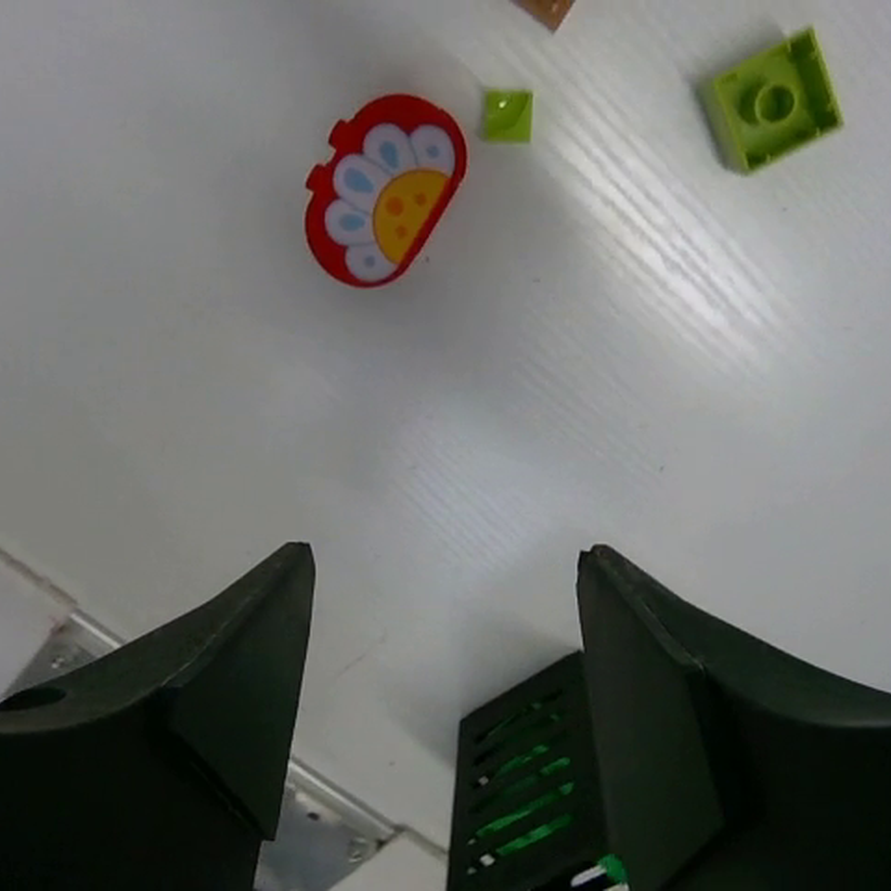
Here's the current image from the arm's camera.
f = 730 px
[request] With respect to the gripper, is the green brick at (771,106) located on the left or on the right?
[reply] Relative to the gripper, the green brick at (771,106) is on the right.
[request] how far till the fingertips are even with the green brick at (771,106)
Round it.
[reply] Only counting the approach direction, the green brick at (771,106) is forward of the fingertip plane by 15 cm.
